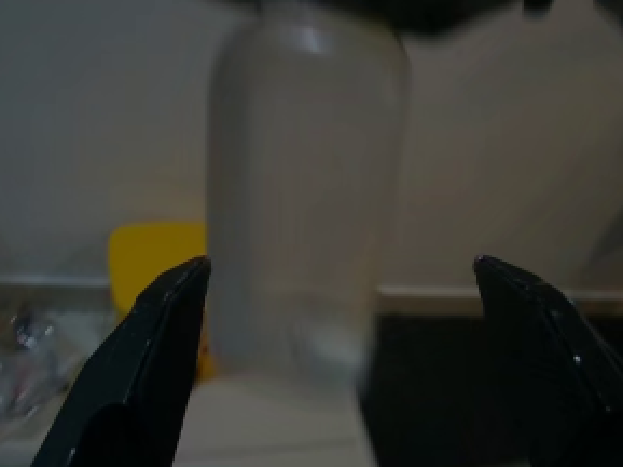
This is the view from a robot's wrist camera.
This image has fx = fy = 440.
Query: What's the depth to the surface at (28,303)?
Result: The z-distance from the camera to the surface at (28,303) is 91.5cm.
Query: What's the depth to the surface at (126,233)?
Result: The camera sees the surface at (126,233) at a depth of 83.2cm.
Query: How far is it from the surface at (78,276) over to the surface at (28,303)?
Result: The surface at (28,303) lies at a distance from the surface at (78,276) of about 11.4cm.
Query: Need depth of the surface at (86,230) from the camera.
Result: The surface at (86,230) lies at roughly 86.8cm from the camera.
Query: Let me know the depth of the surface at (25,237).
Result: The scene depth at the surface at (25,237) is 85.7cm.
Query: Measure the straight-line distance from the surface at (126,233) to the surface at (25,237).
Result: The distance of the surface at (126,233) from the surface at (25,237) is about 21.3cm.
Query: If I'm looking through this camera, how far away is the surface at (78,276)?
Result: The distance between the lens and the surface at (78,276) is 93.2cm.
